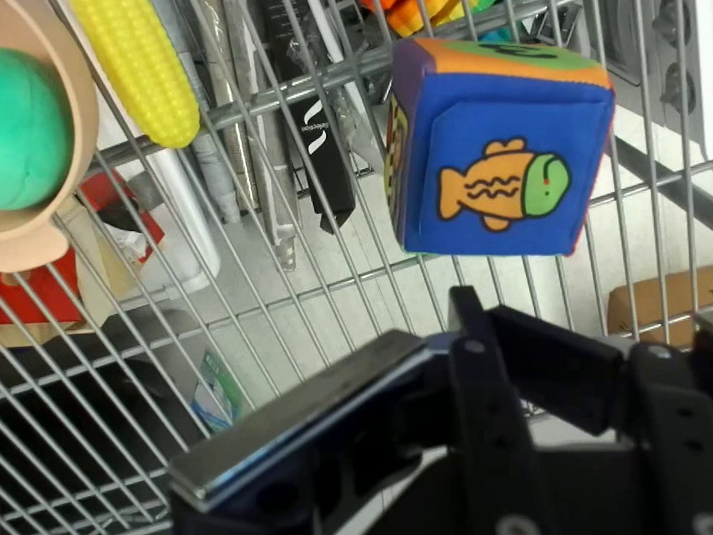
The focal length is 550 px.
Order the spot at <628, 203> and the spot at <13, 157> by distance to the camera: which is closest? spot at <13, 157>
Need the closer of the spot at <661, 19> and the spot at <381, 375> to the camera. spot at <381, 375>
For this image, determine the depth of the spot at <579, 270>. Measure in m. 1.156
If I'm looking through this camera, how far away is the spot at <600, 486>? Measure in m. 0.086
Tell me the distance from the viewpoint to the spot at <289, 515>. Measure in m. 0.091
